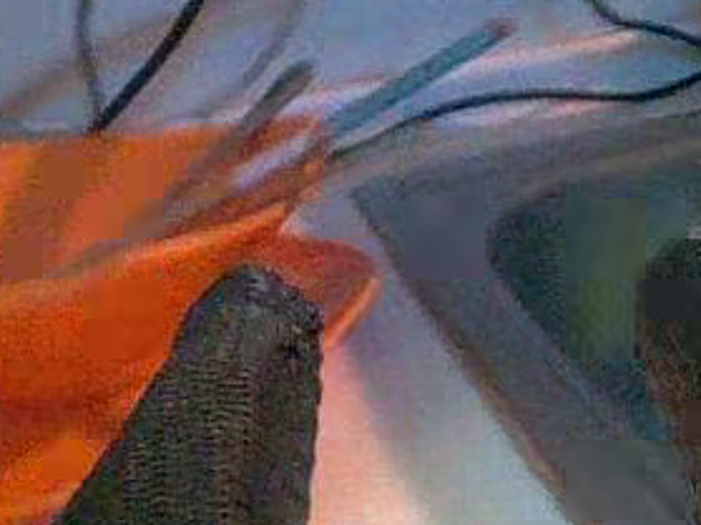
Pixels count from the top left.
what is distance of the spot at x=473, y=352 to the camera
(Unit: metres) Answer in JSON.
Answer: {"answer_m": 0.326}
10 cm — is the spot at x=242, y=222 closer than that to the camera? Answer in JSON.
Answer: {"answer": false}
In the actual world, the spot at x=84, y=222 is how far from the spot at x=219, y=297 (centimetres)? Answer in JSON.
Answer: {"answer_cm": 33.7}
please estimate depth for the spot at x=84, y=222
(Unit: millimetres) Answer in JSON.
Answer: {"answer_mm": 416}
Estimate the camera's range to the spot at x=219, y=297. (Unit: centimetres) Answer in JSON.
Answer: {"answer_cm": 9.4}
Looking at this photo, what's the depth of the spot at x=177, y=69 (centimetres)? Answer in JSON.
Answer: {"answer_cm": 53.6}
